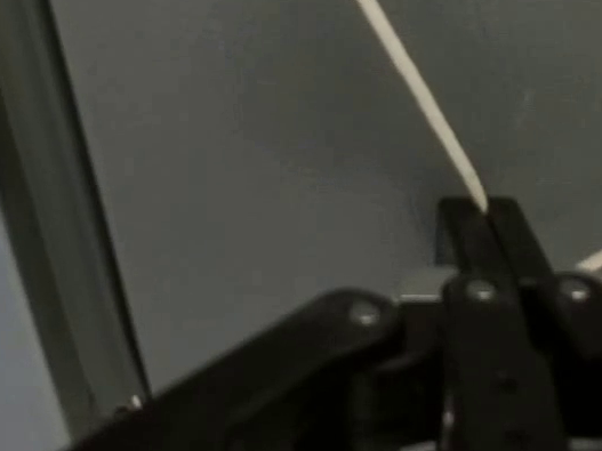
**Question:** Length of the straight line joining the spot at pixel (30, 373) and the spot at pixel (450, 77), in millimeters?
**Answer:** 113 mm

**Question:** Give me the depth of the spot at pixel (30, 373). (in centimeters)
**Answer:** 19.2 cm

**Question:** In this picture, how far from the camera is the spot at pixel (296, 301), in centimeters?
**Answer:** 19.0 cm

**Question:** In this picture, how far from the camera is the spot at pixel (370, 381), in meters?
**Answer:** 0.121 m

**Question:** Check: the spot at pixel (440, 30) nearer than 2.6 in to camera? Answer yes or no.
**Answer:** No

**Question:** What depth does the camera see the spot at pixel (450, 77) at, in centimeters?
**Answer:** 16.7 cm

